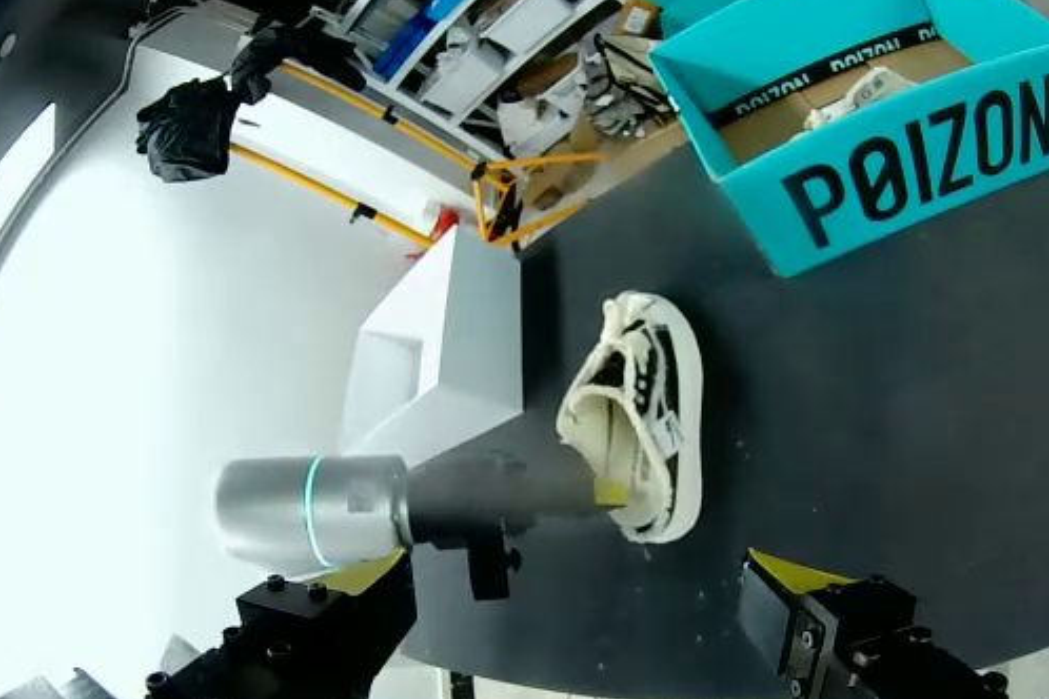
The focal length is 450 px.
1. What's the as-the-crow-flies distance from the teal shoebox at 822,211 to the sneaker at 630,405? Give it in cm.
It comes to 24.0 cm.
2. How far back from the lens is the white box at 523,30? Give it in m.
The white box at 523,30 sits about 1.483 m away.
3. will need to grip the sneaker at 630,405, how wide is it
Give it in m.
Approximately 0.132 m.
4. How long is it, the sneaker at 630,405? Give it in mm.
It's about 243 mm long.
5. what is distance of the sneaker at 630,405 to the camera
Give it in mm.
Somewhere near 376 mm.
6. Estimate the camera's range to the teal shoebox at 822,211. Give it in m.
0.312 m.
